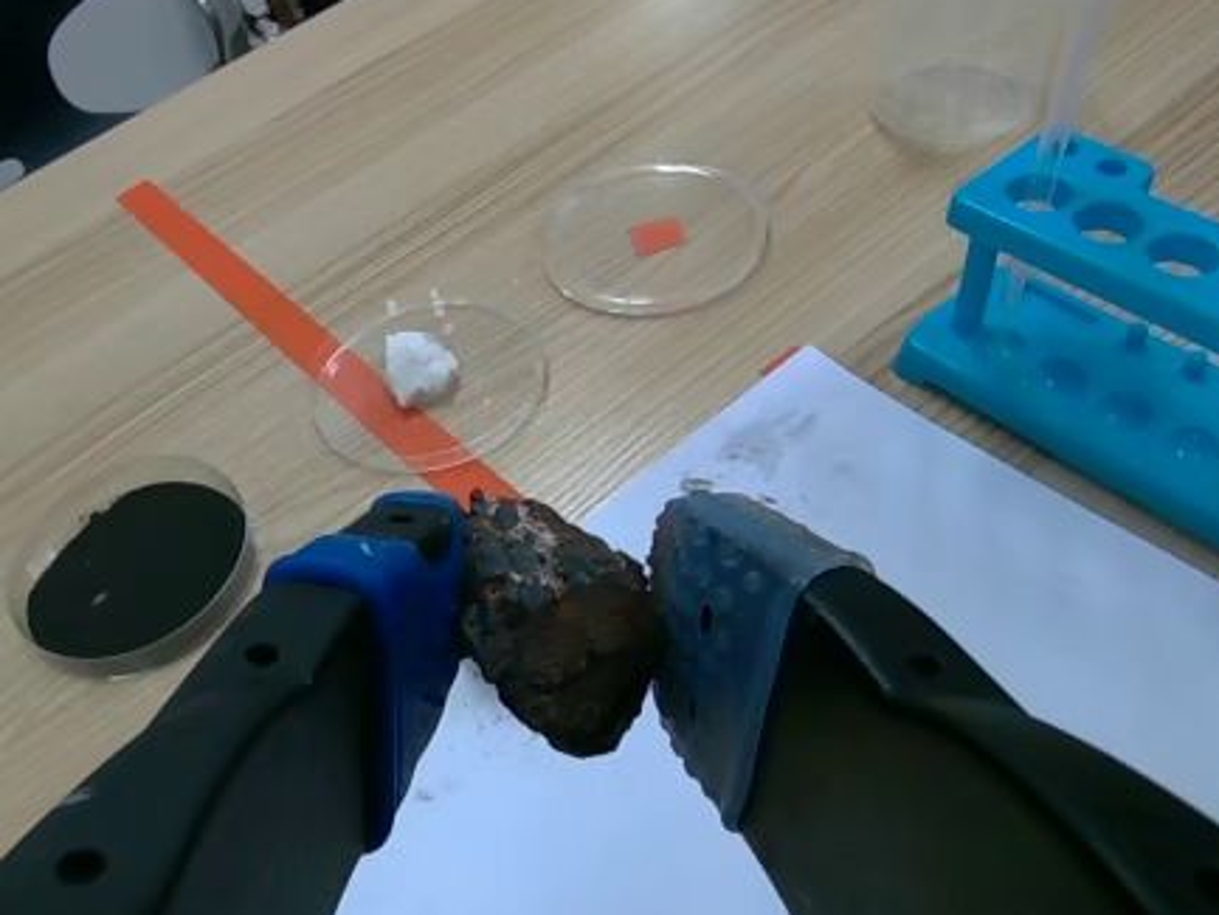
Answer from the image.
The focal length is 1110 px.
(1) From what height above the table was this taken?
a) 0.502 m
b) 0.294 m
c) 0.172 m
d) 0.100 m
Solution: b
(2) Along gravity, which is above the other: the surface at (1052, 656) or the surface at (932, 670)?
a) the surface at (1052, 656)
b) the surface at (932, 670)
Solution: b
